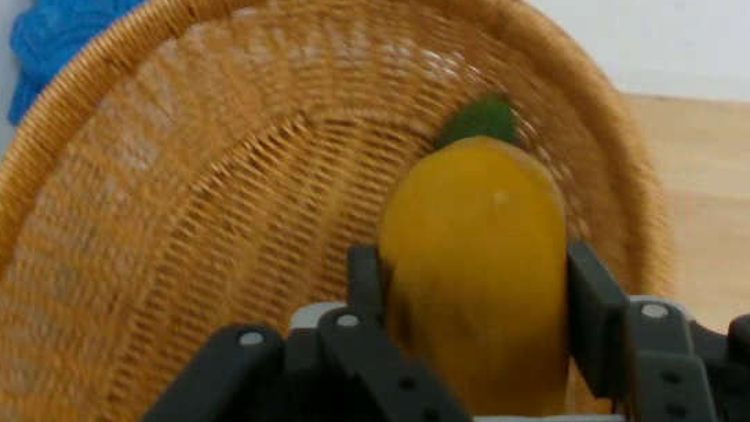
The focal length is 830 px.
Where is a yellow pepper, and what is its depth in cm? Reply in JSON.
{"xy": [477, 276], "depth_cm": 17.2}
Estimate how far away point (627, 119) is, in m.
0.299
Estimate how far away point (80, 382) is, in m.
0.369
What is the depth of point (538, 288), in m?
0.173
